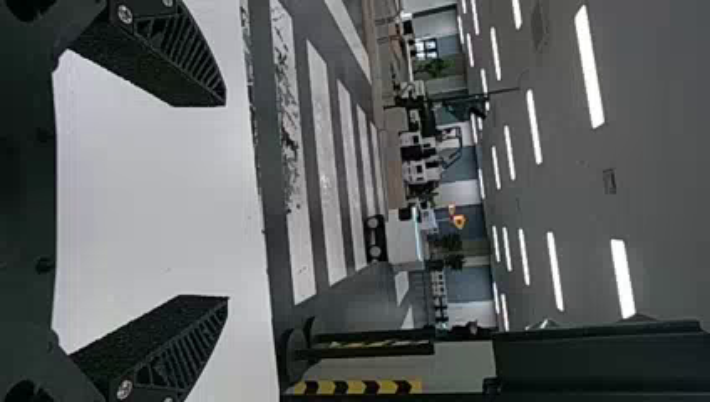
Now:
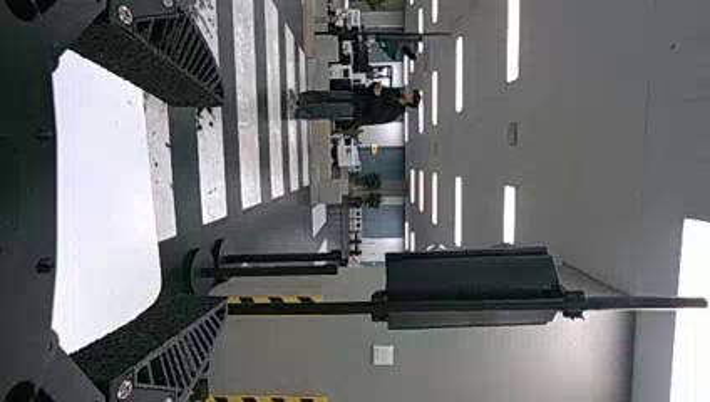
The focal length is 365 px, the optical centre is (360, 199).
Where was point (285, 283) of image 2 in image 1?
[379, 364]
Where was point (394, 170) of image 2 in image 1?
[474, 228]
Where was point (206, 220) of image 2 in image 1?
[298, 299]
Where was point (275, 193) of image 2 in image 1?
[359, 265]
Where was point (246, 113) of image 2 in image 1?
[328, 191]
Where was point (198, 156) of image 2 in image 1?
[288, 238]
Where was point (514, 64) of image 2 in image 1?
[598, 109]
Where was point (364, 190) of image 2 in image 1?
[444, 252]
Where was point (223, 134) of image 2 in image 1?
[309, 214]
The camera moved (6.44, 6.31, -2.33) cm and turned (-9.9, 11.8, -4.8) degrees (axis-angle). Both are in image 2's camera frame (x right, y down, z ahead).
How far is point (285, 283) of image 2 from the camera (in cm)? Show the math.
Match in image 1: (379, 364)
Lens distortion: small
Corrected for the turn = (379, 364) rotated by (9.9, -11.8, 4.8) degrees = (294, 292)
Shift in x = 294 - 285 = 9 px, too small to triangulate
Depth ≈ 256.3 cm
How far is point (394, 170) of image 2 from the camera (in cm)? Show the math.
Match in image 1: (474, 228)
Lens distortion: small
Corrected for the turn = (474, 228) rotated by (9.9, -11.8, 4.8) degrees = (395, 171)
Shift in x = 395 - 394 = 1 px, too small to triangulate
Depth ≈ 1457.3 cm
